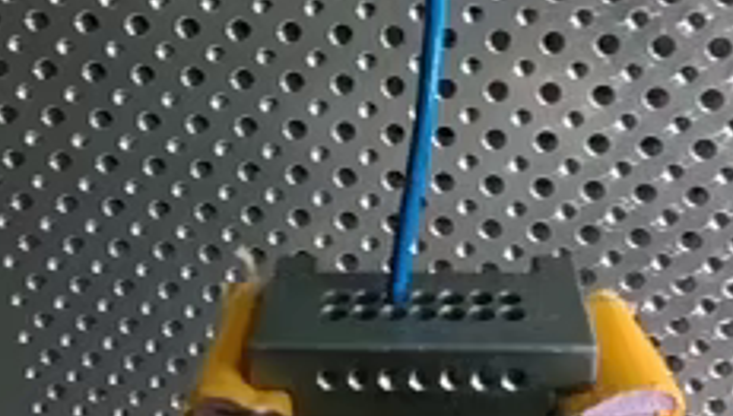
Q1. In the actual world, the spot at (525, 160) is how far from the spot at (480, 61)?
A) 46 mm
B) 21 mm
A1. A

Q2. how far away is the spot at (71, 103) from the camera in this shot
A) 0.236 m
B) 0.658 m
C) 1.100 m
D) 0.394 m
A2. D

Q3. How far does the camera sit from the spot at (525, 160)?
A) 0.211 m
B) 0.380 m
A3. B

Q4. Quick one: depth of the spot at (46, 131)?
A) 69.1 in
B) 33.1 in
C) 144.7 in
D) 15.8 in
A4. D

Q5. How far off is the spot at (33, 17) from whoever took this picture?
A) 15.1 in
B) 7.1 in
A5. A

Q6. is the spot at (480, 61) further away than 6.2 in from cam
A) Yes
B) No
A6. A

